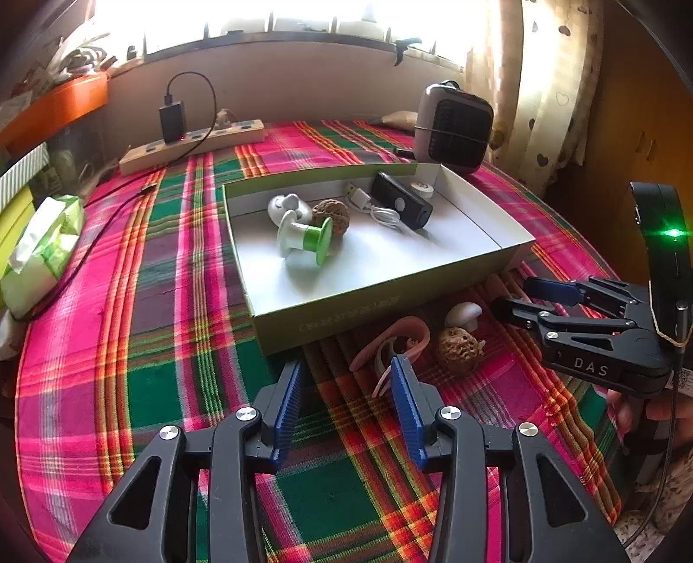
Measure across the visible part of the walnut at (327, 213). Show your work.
True size ≈ 3.0 cm
Edge pixels: (314, 206), (348, 225)
Size in pixels = √((348 − 314)² + (225 − 206)²) = 39 px
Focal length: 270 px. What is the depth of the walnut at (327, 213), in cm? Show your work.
Depth = focal length × true size / size in pixels = 270 × 3.0 / 39 = 20.8 cm
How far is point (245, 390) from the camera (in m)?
0.12
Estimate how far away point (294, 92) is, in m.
0.45
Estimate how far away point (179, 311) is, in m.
0.15
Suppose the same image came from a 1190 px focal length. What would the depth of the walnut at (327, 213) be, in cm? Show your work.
Depth = focal length × true size / size in pixels = 1190 × 3.0 / 39 = 91.5 cm
